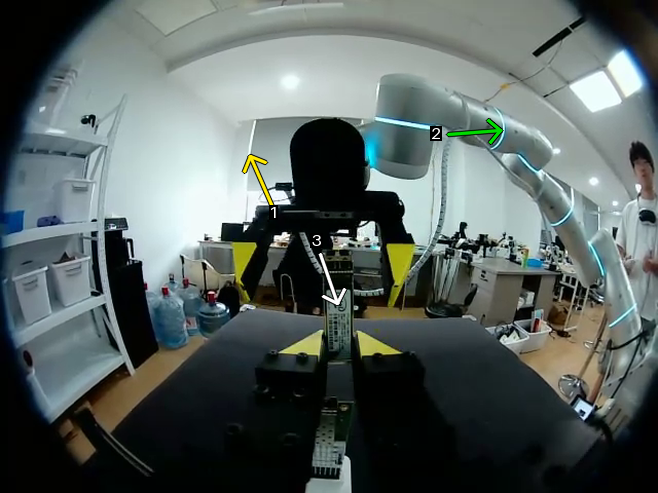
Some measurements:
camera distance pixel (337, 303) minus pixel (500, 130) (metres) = -0.15
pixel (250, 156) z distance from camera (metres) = 2.84
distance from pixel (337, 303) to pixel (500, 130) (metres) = 0.40
